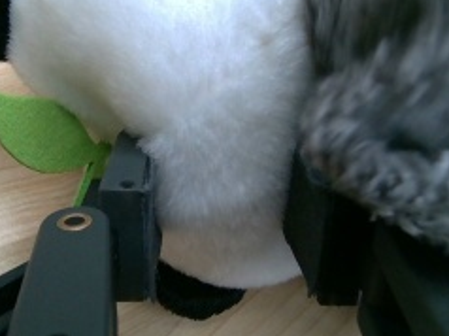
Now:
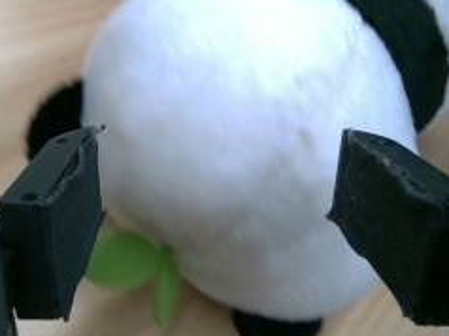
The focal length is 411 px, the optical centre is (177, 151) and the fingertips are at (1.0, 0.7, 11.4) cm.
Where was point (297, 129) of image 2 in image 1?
[262, 22]
